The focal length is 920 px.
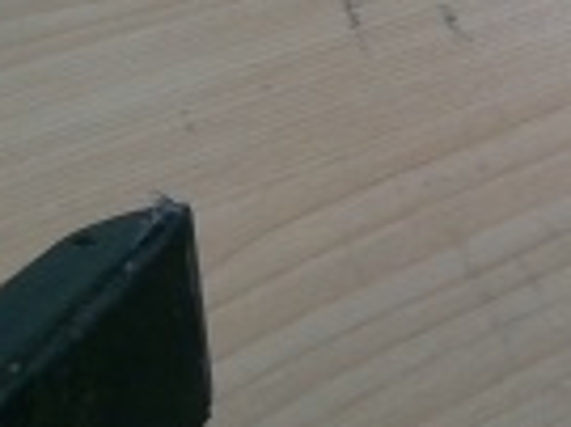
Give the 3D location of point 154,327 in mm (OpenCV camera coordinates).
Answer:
(-11, 10, 87)

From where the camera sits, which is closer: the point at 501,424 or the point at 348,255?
the point at 501,424

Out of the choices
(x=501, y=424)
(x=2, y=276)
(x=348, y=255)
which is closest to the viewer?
(x=501, y=424)

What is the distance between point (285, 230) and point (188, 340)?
9.4 cm

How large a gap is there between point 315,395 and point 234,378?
1.5 centimetres

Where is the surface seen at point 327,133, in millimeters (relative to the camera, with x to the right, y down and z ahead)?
(10, -17, 200)

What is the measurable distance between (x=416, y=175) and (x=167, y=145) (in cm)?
5.8

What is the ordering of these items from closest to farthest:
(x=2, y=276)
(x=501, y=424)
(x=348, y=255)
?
(x=501, y=424), (x=348, y=255), (x=2, y=276)

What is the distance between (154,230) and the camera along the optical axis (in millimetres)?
86

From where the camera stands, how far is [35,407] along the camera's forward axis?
2.85 inches

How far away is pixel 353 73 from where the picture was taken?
211 mm

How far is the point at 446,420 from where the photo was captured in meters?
0.146

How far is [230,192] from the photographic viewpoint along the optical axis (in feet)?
0.645

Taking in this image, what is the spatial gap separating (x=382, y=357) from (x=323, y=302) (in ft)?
0.057

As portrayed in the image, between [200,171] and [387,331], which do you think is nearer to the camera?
[387,331]

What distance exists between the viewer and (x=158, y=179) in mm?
206

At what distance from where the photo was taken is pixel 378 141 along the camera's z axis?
0.194m

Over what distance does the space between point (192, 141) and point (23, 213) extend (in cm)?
3.7

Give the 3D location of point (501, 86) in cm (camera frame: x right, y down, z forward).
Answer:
(4.6, -2.7, 19.4)

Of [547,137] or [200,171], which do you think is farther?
[200,171]

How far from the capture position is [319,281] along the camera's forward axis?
6.83 inches

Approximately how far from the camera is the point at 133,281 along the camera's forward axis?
84mm

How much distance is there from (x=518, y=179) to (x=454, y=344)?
39 millimetres
